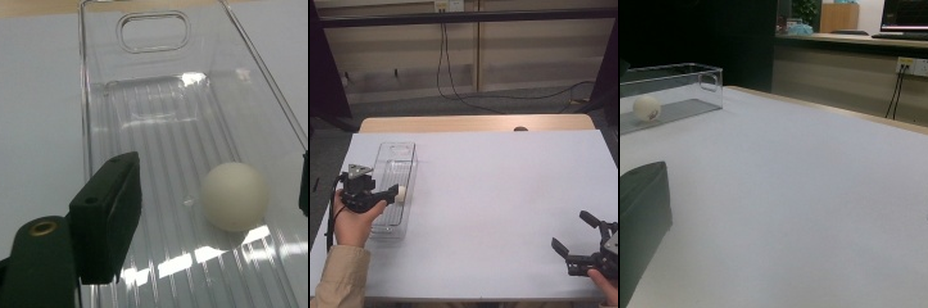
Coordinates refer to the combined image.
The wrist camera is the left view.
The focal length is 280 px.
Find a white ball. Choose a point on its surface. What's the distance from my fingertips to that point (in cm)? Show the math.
Where the fingertips would meet: at (217, 172), depth ≈ 11.4 cm
White ball: at (235, 195), depth ≈ 15.7 cm
Ahead = object depth - fingertip depth = 15.7 - 11.4 = 4.3 cm
Right of the fingertips ≈ 1.4 cm
Down from the fingertips ≈ 1.6 cm
Distance = √(ahead² + right² + down²) = √(4.3² + 1.4² + 1.6²) = 4.8 cm
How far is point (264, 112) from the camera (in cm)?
23.9
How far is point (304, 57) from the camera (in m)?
0.283
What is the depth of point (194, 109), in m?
0.234
